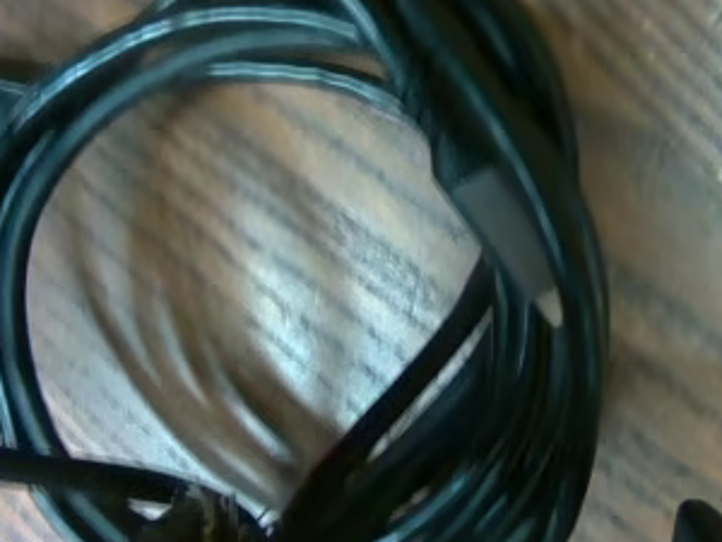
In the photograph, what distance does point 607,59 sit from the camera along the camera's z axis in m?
0.117

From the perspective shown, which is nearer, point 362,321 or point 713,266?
point 713,266

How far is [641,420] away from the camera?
0.127m

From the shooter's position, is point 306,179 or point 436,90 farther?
point 306,179

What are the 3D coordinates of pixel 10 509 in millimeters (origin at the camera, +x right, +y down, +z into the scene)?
(-74, 51, 178)

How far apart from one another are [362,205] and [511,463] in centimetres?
5.0

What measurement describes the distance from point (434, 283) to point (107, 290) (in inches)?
2.58

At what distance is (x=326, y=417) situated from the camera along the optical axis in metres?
0.148

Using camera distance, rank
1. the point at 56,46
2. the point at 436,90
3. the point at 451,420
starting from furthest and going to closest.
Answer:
the point at 56,46 → the point at 451,420 → the point at 436,90

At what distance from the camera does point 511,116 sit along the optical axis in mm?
102

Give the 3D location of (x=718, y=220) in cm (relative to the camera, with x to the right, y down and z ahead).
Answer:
(5.6, -0.8, 11.6)

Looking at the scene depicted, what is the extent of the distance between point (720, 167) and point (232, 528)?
0.087 m

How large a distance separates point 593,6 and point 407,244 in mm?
49

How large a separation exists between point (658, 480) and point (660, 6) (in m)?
0.078

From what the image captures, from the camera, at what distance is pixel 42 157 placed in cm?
13.9

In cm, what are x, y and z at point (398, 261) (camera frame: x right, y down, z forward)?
(0.7, -0.2, 13.6)

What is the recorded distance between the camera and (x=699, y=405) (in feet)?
0.405

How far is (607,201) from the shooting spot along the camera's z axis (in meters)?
0.122

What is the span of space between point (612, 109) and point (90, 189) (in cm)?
9.7

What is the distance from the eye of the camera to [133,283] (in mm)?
156

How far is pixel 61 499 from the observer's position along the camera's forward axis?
146 millimetres

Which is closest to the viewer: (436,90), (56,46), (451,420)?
(436,90)
